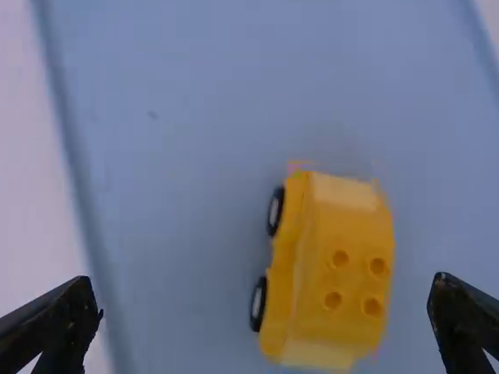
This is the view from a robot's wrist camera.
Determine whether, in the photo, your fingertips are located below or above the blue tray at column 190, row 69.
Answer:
Below.
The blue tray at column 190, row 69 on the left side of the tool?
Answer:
Yes.
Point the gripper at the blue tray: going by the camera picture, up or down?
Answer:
Up.
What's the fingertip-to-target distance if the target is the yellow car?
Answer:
0.041 metres.
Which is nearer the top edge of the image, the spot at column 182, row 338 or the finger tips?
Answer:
The finger tips.
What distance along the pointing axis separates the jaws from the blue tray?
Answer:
0.137 metres.
